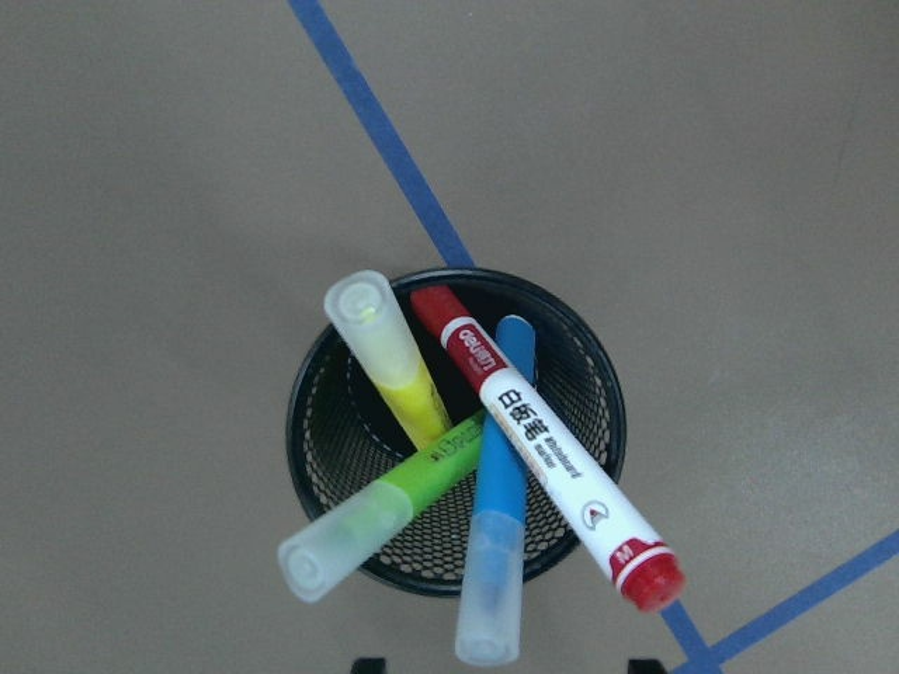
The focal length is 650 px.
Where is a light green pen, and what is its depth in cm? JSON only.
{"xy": [319, 555], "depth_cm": 14.8}
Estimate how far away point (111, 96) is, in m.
0.245
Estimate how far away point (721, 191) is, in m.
0.262
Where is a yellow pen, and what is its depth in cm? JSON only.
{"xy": [363, 309], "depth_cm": 14.7}
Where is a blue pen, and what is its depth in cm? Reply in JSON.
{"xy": [488, 628], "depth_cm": 14.5}
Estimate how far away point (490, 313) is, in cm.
24.7
